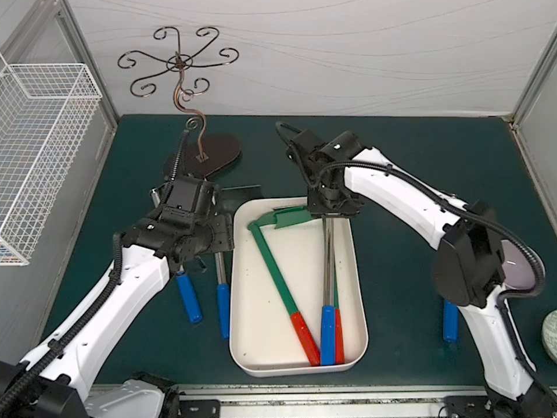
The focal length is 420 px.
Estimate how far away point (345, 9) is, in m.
1.004
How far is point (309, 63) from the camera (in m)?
1.148
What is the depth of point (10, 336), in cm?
82.0
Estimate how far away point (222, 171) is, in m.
1.112
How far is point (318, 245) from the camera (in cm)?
96.8
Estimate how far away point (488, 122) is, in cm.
125.4
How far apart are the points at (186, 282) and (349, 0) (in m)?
0.736
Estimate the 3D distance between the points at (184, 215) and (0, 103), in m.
0.424
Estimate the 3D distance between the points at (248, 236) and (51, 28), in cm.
65.8
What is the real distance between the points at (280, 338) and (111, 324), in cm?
43.9
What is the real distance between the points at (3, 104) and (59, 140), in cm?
18.0
